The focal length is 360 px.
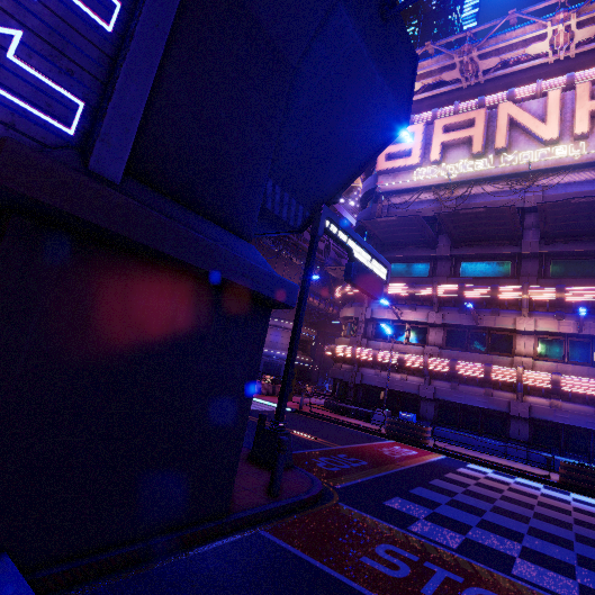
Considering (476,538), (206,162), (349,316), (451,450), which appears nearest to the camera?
(206,162)

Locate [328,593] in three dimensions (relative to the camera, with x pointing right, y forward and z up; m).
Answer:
(0.40, 4.58, -3.73)

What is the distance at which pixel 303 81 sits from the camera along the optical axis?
9032 mm

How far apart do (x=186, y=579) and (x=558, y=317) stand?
21684mm

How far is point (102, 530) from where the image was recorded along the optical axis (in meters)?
4.26

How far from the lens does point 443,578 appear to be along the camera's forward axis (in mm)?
5472

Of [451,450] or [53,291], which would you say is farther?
[451,450]

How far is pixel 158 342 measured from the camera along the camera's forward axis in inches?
185

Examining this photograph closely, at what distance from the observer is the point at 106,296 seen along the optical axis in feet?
13.7

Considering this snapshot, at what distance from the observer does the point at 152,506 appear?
4.74 metres

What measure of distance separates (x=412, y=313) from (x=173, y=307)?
21.6 metres

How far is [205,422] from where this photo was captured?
5.36m

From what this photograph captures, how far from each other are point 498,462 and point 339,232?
13266mm

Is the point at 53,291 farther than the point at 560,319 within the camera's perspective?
No

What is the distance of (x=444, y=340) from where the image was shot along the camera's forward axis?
2307 cm

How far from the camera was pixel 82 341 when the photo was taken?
3997 millimetres

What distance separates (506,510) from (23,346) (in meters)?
11.8

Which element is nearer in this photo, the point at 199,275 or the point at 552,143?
the point at 199,275

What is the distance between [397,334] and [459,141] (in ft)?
45.4

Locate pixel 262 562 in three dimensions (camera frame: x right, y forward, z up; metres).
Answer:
(-0.47, 4.99, -3.64)

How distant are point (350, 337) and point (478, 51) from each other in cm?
2030

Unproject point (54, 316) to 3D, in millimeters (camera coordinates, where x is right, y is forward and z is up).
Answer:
(-2501, 3775, -196)

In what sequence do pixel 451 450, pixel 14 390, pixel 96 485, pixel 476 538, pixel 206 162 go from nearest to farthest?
pixel 14 390
pixel 96 485
pixel 206 162
pixel 476 538
pixel 451 450
